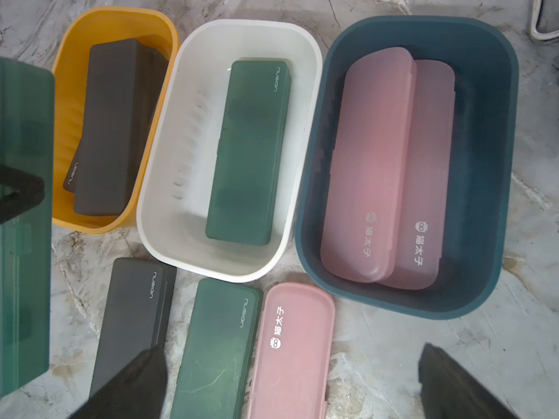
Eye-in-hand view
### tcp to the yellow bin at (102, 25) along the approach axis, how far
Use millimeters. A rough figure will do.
360 millimetres

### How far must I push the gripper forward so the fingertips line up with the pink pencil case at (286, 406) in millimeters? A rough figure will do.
110 millimetres

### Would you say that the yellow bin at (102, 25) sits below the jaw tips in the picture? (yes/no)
no

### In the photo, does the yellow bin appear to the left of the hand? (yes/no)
yes

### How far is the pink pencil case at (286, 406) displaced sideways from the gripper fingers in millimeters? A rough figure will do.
8 millimetres left

